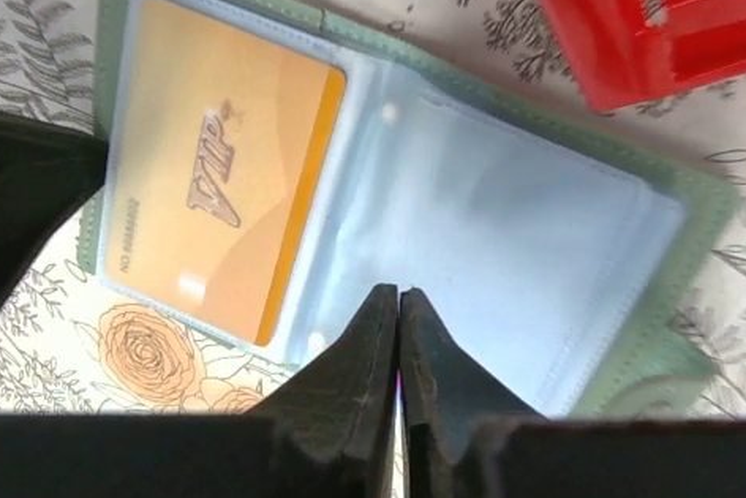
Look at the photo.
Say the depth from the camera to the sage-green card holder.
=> about 17.0 cm
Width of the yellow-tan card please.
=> about 5.6 cm
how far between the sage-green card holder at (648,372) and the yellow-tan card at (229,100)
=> about 12.3 cm
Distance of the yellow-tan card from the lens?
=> about 16.7 cm
